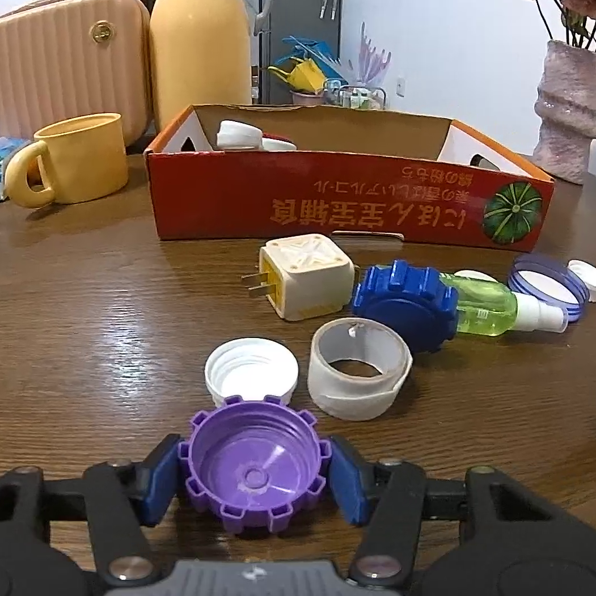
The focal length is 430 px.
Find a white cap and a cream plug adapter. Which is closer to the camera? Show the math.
White cap: pixel (251, 367), depth ~ 18.7 cm
Cream plug adapter: pixel (303, 282), depth ~ 22.2 cm
Depths: 18.7 < 22.2
Answer: white cap
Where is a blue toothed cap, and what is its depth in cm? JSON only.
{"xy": [405, 304], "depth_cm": 18.2}
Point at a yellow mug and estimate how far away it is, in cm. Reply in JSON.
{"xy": [76, 157], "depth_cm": 35.6}
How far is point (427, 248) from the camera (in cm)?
30.9
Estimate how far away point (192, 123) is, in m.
0.412
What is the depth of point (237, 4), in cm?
42.6
